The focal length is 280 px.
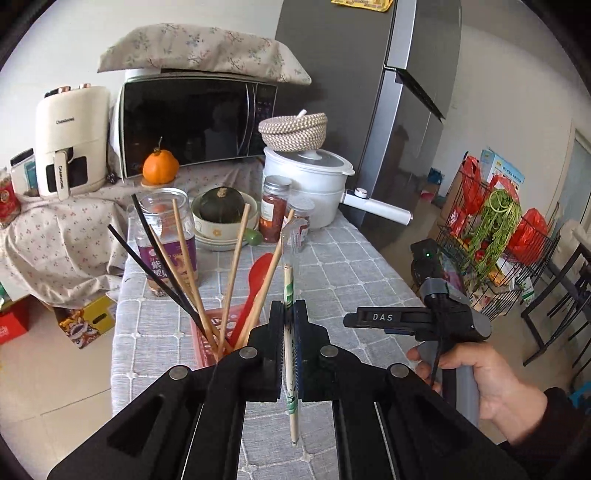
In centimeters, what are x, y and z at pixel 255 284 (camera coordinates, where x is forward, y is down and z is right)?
(25.7, 4.1, -3.8)

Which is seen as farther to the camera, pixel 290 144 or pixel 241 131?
pixel 241 131

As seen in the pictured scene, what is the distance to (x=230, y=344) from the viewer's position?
25.0cm

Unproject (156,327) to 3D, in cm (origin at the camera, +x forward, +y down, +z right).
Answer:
(30.3, 12.4, -21.1)

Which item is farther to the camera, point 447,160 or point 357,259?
point 447,160

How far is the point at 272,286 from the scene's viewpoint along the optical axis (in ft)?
1.404

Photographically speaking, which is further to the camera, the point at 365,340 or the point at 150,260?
the point at 365,340

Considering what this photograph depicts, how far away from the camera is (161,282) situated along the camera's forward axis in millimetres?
196

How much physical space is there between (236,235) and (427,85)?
0.872 m

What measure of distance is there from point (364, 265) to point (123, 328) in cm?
52.1

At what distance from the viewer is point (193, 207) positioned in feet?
1.483

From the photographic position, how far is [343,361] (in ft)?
0.216

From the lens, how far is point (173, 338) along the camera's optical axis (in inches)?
11.69

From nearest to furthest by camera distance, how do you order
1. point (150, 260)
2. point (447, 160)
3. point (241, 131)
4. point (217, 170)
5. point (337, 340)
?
point (150, 260) → point (337, 340) → point (241, 131) → point (217, 170) → point (447, 160)

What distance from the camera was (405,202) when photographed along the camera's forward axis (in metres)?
1.054

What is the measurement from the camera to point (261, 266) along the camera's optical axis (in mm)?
256

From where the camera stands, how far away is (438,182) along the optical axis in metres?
2.145

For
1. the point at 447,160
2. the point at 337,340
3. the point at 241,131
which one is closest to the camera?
the point at 337,340

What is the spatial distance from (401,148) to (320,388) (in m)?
0.828

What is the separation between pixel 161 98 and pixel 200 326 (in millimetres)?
509

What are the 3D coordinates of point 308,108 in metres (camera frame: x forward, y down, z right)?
(0.723, -0.524, 0.074)

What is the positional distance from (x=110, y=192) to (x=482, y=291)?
0.991 metres

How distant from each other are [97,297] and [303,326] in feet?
2.295
